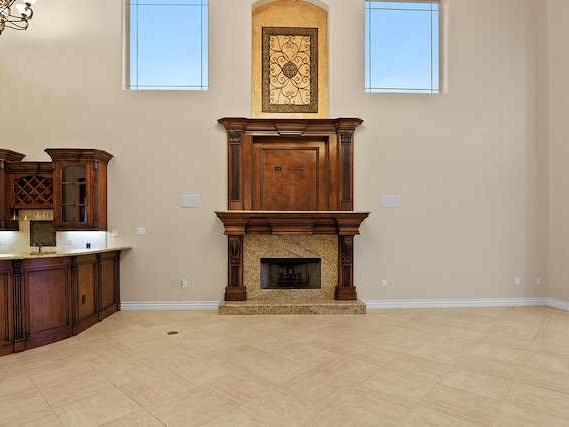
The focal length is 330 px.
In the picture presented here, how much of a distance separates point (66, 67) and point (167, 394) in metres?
5.03

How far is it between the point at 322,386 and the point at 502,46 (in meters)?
5.97

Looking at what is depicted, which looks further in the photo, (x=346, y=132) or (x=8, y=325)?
(x=346, y=132)

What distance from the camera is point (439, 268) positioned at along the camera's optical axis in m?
5.32

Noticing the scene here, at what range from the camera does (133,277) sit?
196 inches

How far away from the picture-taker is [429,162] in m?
5.32

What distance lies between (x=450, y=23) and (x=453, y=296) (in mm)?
4426

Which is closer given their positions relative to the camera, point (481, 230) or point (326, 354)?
point (326, 354)

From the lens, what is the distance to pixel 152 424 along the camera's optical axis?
214 cm

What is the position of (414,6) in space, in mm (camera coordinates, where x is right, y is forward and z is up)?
(2174, 5548, 3471)

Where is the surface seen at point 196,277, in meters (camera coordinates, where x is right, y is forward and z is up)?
(-1.38, 5.04, -1.00)

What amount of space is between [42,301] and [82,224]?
4.23 feet

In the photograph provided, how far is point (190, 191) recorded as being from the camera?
5040 millimetres

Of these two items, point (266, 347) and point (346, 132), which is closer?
point (266, 347)

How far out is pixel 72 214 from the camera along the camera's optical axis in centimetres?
455

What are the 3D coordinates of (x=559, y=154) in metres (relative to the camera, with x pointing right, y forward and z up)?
(4.34, 5.31, 0.93)

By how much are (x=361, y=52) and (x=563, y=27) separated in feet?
10.3

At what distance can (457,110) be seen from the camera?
538cm

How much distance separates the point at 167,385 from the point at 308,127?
3906 mm

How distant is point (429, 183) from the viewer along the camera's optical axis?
17.4ft

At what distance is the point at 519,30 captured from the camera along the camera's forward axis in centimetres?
549
